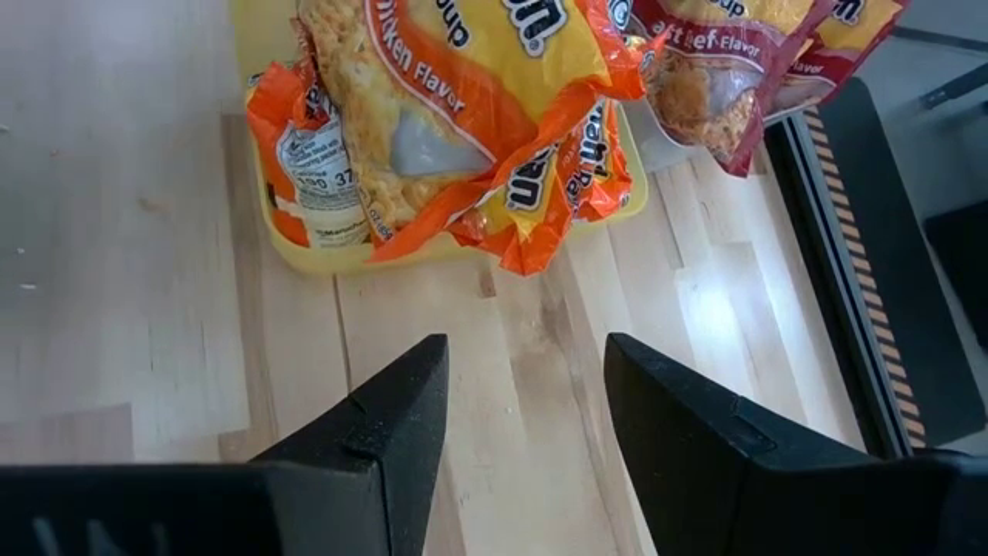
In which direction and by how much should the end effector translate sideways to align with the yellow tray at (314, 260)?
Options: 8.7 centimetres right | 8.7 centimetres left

8.7 centimetres left

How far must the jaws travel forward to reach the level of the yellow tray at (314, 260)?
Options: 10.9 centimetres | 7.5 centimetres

10.9 centimetres

